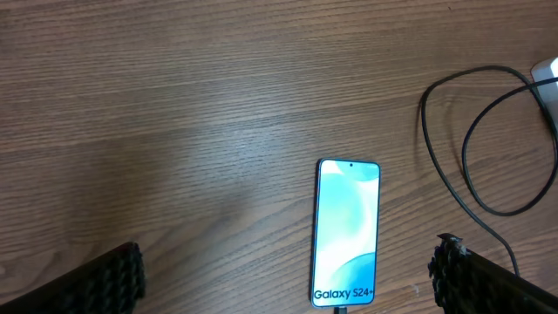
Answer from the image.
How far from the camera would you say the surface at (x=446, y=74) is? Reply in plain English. About 36.5 centimetres from the camera.
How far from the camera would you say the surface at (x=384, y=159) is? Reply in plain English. About 33.5 centimetres from the camera.
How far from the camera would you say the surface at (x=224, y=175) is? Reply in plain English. About 28.4 centimetres from the camera.
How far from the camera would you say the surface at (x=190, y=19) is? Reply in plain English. About 28.0 centimetres from the camera.
